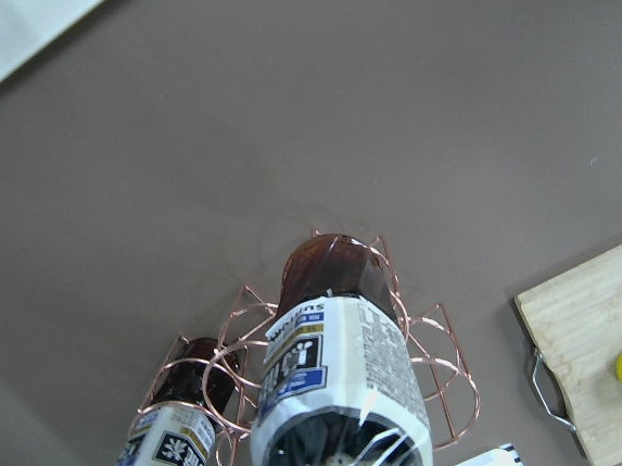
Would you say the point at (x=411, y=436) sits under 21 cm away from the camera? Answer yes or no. yes
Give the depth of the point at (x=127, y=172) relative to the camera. Roughly 43.3 cm.
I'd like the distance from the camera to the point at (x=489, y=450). I'd say 55.2 cm.
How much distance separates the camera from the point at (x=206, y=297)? Its depth is about 47.9 cm.
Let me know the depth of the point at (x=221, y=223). Approximately 45.2 cm.
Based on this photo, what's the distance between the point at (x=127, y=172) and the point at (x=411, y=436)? That's roughly 35.1 cm.
